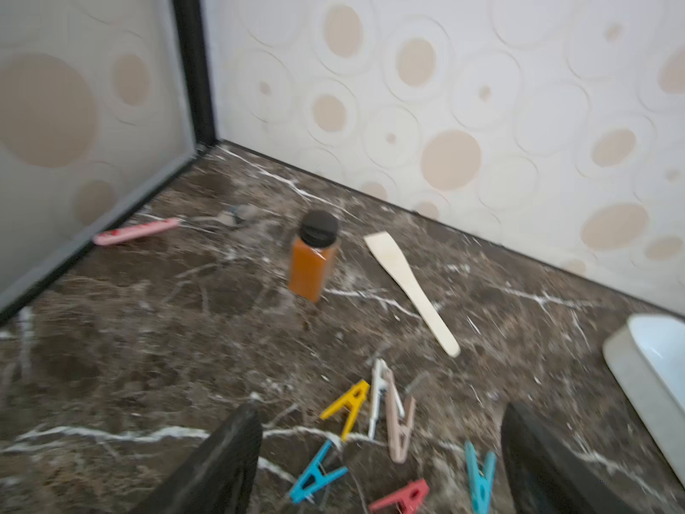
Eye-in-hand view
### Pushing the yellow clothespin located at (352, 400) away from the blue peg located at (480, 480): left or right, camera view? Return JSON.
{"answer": "left"}

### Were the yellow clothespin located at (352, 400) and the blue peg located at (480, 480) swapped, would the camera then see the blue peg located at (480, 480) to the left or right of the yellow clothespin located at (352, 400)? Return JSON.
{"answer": "left"}

